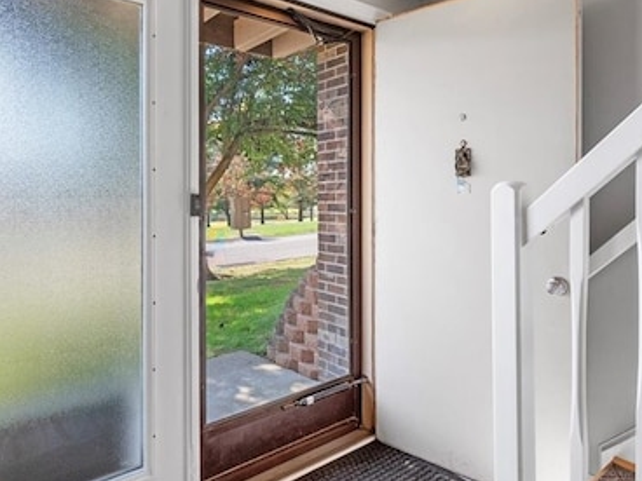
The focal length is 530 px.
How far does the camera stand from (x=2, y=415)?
169cm

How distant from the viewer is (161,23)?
6.01 feet

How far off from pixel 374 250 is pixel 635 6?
154 cm

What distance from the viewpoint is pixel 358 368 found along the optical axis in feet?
9.12

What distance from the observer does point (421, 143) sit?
2.37 m

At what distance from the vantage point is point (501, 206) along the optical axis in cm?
124

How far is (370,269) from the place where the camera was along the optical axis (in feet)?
8.79

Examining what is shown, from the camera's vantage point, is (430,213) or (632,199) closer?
(632,199)

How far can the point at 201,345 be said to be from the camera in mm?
2213

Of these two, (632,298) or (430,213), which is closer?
(632,298)

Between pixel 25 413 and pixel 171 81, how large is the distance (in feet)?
3.80

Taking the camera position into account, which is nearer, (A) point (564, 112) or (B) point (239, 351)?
(A) point (564, 112)

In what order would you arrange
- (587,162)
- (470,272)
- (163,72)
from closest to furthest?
(587,162) → (163,72) → (470,272)

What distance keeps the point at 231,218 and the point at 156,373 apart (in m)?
0.66

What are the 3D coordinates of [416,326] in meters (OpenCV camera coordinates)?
(0.45, 0.39, 2.49)

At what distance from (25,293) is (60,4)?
896mm

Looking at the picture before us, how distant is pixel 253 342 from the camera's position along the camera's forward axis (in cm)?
243

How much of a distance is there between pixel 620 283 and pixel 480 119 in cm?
85

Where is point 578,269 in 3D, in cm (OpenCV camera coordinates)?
(59, 6, 117)

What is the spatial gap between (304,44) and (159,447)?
1767 millimetres

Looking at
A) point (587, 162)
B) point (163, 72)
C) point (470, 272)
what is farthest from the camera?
point (470, 272)

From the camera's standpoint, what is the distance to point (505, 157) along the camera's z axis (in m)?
2.08

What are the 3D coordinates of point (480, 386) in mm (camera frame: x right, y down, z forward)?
(688, 614, 2281)
